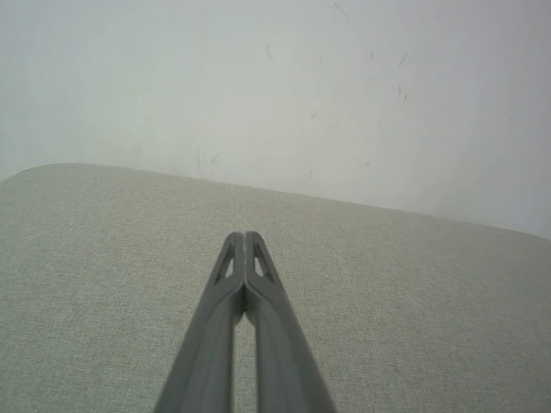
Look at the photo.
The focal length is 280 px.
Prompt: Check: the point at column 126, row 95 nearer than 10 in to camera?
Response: No

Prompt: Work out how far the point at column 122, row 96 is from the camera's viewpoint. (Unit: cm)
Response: Its depth is about 58.0 cm.

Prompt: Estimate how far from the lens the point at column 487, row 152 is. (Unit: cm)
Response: The camera is 68.3 cm from the point at column 487, row 152.

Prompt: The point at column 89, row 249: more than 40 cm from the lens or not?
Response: No

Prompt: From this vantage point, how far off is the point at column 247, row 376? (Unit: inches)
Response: 8.0 in, roughly.

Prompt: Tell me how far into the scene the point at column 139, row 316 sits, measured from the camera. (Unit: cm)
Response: About 22.5 cm from the camera.

